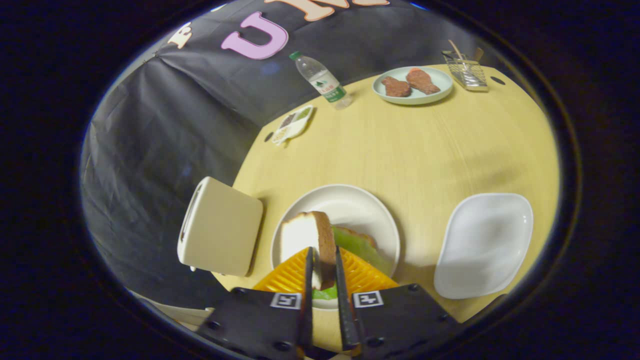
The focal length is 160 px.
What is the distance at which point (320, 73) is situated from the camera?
306mm

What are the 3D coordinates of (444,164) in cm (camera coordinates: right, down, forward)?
(17.1, -3.6, 18.6)

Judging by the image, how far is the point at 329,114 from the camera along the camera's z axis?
0.430 metres

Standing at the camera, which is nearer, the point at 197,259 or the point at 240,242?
the point at 197,259

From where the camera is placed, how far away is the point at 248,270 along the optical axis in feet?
0.970

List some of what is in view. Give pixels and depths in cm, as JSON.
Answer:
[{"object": "bread slice", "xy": [314, 240], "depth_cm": 13.2}, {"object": "round white plate", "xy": [350, 200], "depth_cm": 24.1}]

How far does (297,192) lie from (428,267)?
0.919ft

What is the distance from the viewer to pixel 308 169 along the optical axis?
353 mm

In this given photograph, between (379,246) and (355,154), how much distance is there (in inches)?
7.50

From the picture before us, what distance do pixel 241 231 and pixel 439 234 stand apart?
349mm

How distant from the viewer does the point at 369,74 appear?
1.554ft

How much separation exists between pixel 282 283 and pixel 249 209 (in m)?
0.287

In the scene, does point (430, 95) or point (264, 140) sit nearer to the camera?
point (430, 95)

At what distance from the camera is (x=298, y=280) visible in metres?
0.085

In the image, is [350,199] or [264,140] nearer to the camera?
[350,199]

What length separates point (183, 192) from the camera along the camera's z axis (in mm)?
627

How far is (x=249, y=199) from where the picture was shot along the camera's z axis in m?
0.337

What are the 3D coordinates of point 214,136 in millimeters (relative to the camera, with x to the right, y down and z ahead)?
(-612, -319, 729)
